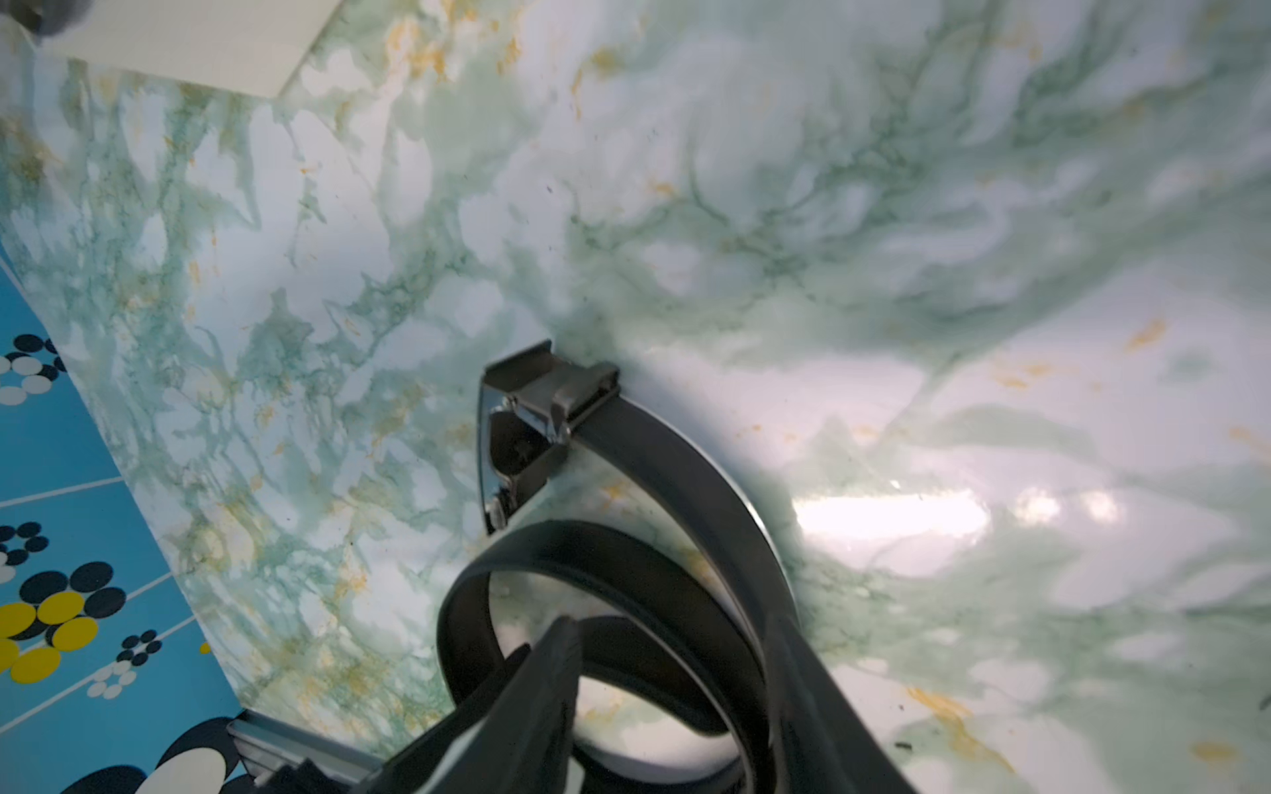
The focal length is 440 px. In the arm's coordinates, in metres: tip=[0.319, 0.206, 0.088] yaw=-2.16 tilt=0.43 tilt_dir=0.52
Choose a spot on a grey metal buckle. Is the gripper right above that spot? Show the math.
Grey metal buckle: pixel (549, 398)
Spot straight below the gripper: (738, 490)
Offset right in the image ~ -0.060 m
Offset up in the image ~ 0.031 m
Image right, in the arm's axes = (cos(yaw), sin(yaw)) = (cos(-2.16), sin(-2.16)) = (-0.556, -0.831)
Image up, in the arm's axes = (-sin(yaw), cos(yaw)) = (0.831, -0.556)
Move = offset right * image right + offset up * image up = -0.060 * (-0.556, -0.831) + 0.031 * (0.831, -0.556) = (0.059, 0.033) m
Target = tip + move = (0.319, 0.206) + (0.059, 0.033) = (0.378, 0.239) m
Distance to move = sqrt(0.059**2 + 0.033**2) = 0.068 m
Lined up (within 0.02 m)? 0.068 >= 0.02, so no
